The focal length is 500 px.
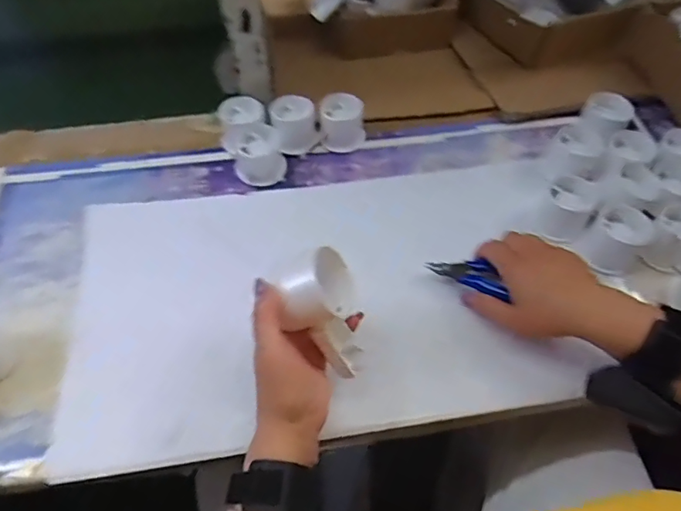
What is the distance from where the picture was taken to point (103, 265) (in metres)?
0.529

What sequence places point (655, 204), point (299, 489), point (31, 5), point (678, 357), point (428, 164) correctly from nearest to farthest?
point (299, 489), point (678, 357), point (655, 204), point (428, 164), point (31, 5)

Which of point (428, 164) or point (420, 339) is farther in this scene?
point (428, 164)

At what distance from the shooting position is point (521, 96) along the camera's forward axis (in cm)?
73.6

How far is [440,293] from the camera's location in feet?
1.695

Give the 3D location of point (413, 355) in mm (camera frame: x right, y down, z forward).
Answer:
(75, 103, 519)

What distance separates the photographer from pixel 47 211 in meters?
0.568

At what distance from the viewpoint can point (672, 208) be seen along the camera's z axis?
0.522 metres

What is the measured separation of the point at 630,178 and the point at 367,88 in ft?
1.354

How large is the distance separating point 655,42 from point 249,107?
1.717ft

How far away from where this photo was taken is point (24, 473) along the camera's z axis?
1.361ft

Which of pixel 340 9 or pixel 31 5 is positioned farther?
pixel 31 5

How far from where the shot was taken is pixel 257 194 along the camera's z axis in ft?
1.941

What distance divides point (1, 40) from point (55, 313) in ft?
2.013

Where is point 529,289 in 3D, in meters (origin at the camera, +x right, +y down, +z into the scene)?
(0.174, 0.031, 0.463)

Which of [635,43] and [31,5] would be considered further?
[31,5]

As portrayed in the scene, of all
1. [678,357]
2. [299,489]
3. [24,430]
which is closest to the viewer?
[299,489]

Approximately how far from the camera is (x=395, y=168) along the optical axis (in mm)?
616

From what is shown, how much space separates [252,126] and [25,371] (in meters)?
0.344

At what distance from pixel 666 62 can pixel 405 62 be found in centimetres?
34.5

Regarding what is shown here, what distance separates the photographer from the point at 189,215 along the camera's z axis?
571 millimetres

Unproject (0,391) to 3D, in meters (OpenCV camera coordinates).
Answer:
(-0.312, 0.125, 0.461)

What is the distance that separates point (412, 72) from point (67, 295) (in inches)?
21.88
